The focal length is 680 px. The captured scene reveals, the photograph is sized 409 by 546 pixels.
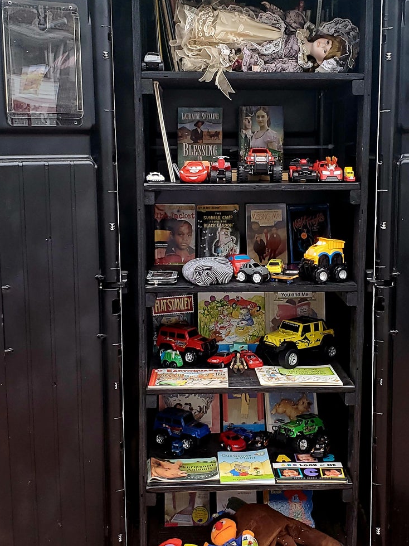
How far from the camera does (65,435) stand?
2641 millimetres

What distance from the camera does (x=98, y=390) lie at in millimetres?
2665

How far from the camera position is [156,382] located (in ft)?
9.40

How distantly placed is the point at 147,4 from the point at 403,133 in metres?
1.22

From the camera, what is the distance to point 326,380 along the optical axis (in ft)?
9.37

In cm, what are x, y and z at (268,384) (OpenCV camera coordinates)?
(27, 47, 284)

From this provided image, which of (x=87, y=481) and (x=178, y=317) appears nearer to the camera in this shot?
(x=87, y=481)

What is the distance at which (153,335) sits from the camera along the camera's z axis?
3254 mm

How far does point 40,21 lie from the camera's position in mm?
2406

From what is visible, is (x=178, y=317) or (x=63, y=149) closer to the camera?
(x=63, y=149)

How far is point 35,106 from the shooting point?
95.7 inches

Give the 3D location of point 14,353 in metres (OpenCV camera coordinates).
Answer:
(-0.69, 0.30, 2.49)

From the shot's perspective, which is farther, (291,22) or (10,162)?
(291,22)

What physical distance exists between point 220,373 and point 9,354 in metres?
0.94

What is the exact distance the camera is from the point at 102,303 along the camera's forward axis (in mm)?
2632

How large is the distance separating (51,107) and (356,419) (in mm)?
1719

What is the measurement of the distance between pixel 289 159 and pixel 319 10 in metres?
0.68

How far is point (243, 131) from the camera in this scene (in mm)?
3145

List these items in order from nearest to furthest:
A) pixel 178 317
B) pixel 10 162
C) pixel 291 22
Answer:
pixel 10 162 → pixel 291 22 → pixel 178 317

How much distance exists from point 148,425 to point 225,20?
1.85m

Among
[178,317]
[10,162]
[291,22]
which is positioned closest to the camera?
[10,162]

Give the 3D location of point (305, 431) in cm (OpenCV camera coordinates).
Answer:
(47, 74, 316)

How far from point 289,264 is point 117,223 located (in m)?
0.90
